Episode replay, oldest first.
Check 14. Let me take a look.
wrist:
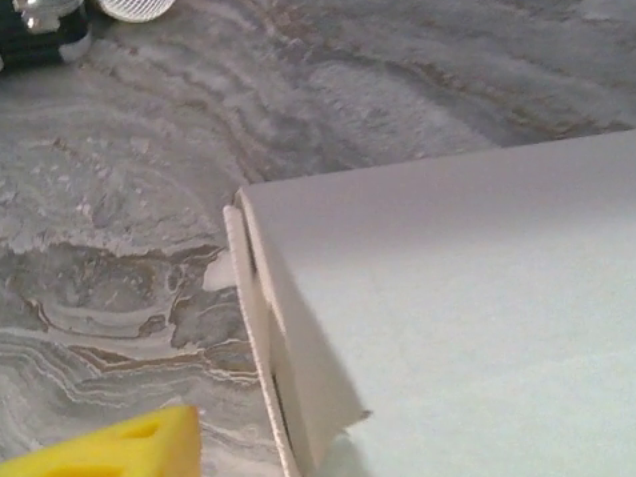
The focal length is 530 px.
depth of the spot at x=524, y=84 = 27.2 cm
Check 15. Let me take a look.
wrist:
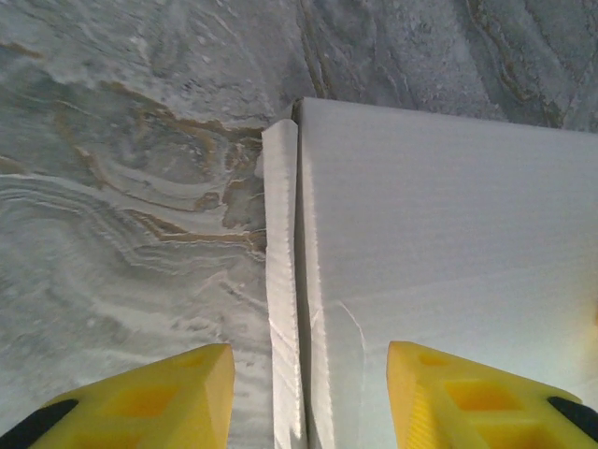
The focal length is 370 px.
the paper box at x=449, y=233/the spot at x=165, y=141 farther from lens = The paper box at x=449, y=233
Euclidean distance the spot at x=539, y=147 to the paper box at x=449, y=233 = 7.7 cm
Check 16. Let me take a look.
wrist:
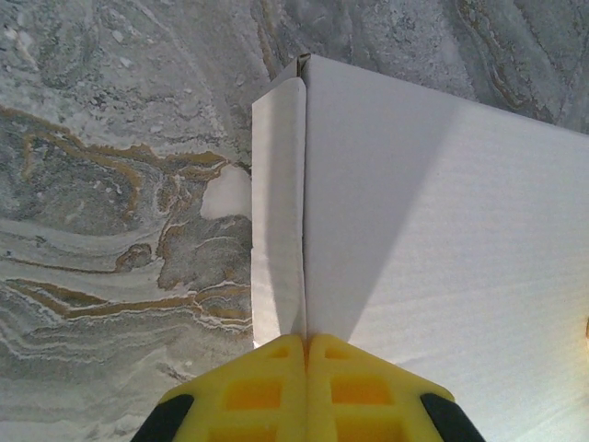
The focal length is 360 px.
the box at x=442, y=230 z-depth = 12.9 cm
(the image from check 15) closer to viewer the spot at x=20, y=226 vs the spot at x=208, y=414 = The spot at x=208, y=414
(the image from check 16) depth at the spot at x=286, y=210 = 9.8 cm
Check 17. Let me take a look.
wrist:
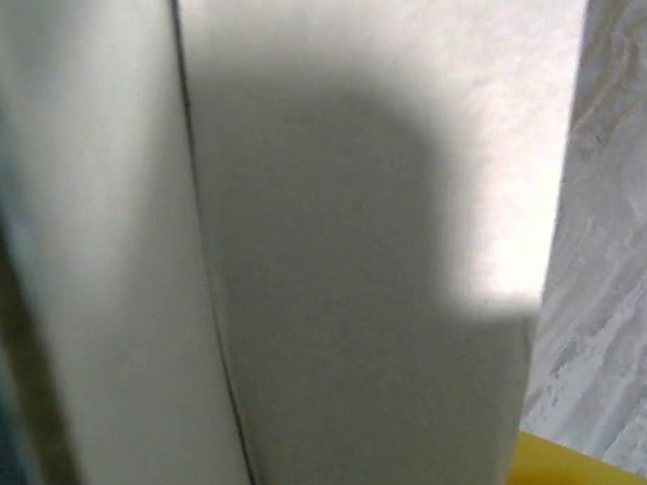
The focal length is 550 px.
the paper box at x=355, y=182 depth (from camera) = 5.3 cm
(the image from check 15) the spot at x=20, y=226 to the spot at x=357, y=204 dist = 11.0 cm
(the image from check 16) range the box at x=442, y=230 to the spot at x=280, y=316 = 6.7 cm
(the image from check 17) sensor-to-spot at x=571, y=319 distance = 17.2 cm
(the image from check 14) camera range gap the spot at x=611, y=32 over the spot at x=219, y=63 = 4.9 cm
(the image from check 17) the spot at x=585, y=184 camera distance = 16.9 cm
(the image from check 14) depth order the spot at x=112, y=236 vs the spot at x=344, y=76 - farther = The spot at x=344, y=76
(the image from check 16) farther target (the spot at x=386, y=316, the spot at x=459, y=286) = The spot at x=459, y=286
